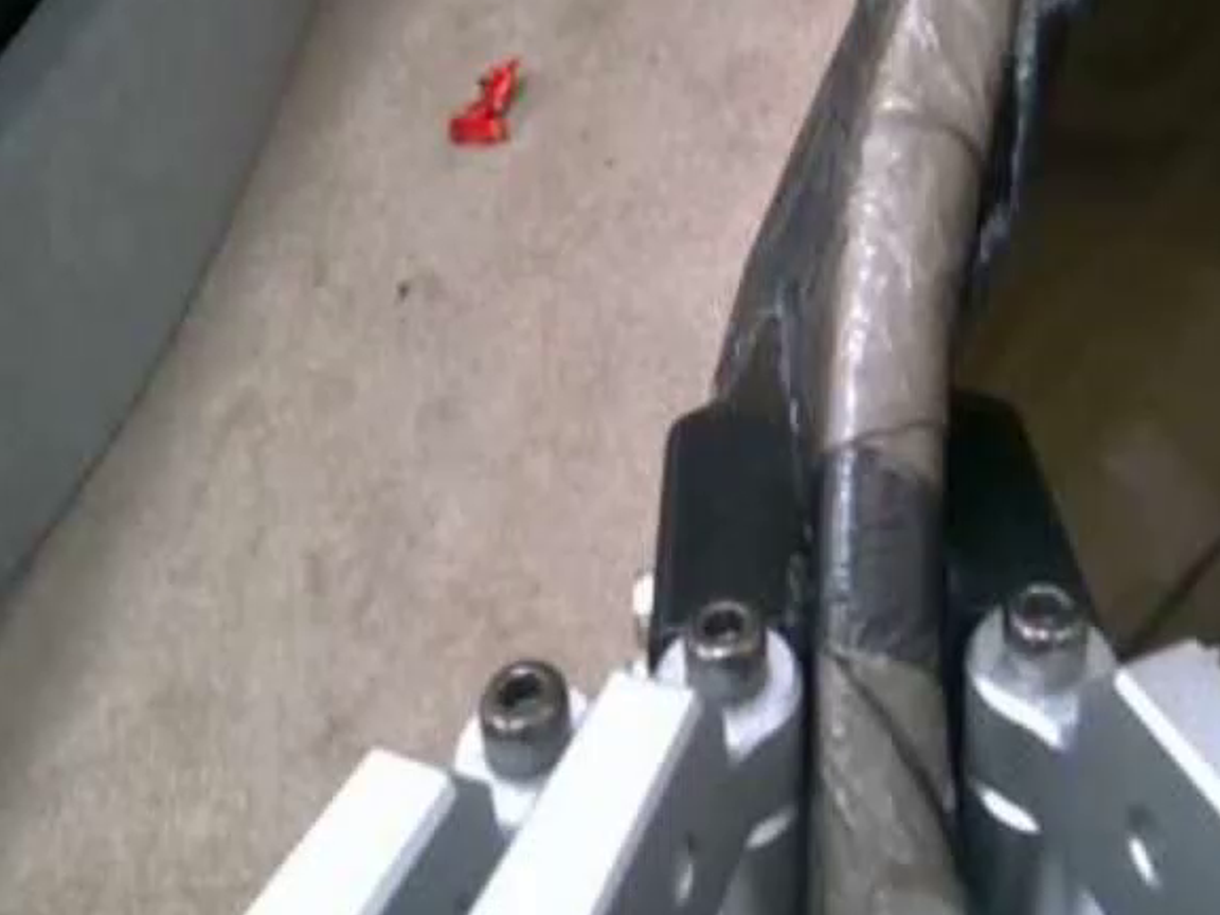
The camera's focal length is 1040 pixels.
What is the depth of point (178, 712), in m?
0.56
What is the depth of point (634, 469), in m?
0.62
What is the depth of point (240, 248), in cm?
77.0
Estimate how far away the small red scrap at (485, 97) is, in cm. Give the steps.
True size ≈ 6.3 cm
Endpoints: (475, 144), (493, 66)
Size in pixels = √((493 − 475)² + (144 − 66)²) = 80 px
Distance = focal length × true size / size in pixels = 1040 × 6.3 / 80 = 81.9 cm
